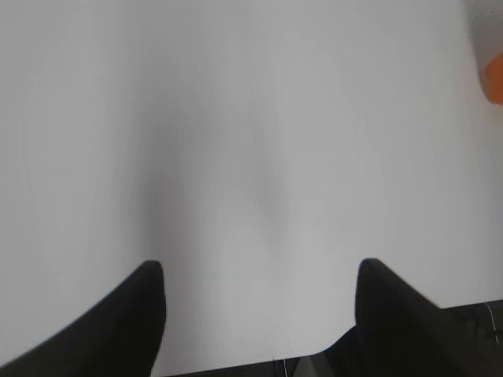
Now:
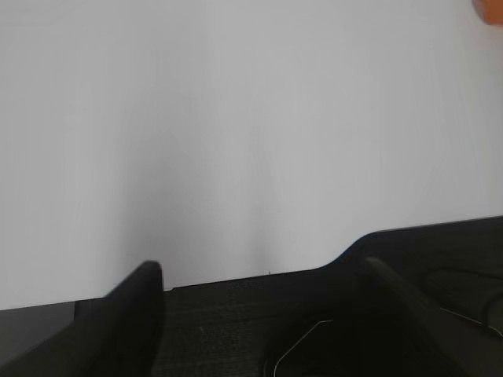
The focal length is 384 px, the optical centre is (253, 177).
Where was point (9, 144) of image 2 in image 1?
[22, 278]
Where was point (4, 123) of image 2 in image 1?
[15, 258]
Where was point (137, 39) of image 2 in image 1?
[123, 167]
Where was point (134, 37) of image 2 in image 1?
[119, 165]
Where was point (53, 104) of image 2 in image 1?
[54, 238]
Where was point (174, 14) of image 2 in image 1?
[156, 138]
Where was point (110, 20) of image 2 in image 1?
[96, 147]
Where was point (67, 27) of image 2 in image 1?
[57, 155]
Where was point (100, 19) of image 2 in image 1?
[87, 146]
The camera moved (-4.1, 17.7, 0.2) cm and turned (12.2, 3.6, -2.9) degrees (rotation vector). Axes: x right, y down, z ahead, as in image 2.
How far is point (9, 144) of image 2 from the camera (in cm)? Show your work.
Match in image 1: (22, 278)
Lens distortion: small
With the camera's turn undone = (22, 278) rotated by (-12.2, -3.6, 2.9) degrees = (-41, 364)
Disparity in y = 364 - 144 = 220 px
Pixels from centre = 364 - 177 = 187 px
Depth = (focal length * move down - pixels from centre * move ahead) / disparity = (384 * 17.7 - 187 * 0.2) / 220 = (6796.8 - 37.4) / 220 = 6759.4 / 220 = 30.7 cm
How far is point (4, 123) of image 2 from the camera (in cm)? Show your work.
Match in image 1: (15, 258)
Lens distortion: small
With the camera's turn undone = (15, 258) rotated by (-12.2, -3.6, 2.9) degrees = (-45, 340)
Disparity in y = 340 - 123 = 217 px
Pixels from centre = 340 - 177 = 163 px
Depth = (focal length * move down - pixels from centre * move ahead) / disparity = (384 * 17.7 - 163 * 0.2) / 217 = (6796.8 - 32.6) / 217 = 6764.2 / 217 = 31.2 cm
